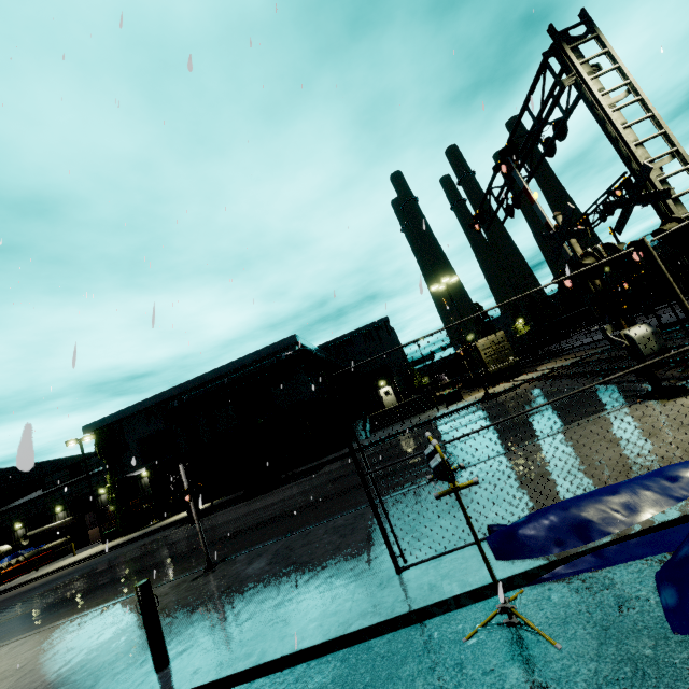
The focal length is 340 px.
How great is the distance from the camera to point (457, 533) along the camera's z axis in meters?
5.45

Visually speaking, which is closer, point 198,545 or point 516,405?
point 198,545

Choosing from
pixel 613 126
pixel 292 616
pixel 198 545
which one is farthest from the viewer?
pixel 198 545

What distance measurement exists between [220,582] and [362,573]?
4.20 meters

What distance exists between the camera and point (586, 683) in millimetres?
2570

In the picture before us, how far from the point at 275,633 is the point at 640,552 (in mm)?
4540

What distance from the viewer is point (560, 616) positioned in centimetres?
326

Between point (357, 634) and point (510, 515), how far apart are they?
9.31ft

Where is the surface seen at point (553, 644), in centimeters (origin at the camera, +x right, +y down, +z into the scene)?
(181, 259, 297)

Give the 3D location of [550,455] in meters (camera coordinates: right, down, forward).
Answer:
(4.30, 2.33, 7.19)

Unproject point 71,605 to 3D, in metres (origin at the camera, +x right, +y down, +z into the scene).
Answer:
(-10.22, 9.78, 12.91)

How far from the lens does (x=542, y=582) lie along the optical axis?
12.4 feet

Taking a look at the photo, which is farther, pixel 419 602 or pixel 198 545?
pixel 198 545

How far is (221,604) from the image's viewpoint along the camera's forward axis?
6.46 metres

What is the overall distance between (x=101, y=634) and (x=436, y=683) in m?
8.21

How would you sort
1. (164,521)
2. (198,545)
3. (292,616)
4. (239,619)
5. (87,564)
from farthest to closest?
(164,521), (87,564), (198,545), (239,619), (292,616)

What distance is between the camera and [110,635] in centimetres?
721

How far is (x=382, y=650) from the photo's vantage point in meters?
3.77

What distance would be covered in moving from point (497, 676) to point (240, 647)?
3.51 m

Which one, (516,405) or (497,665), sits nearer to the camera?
(497,665)

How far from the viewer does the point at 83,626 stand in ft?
28.5

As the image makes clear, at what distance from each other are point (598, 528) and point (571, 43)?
35.1 feet

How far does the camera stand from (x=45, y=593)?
60.0 ft
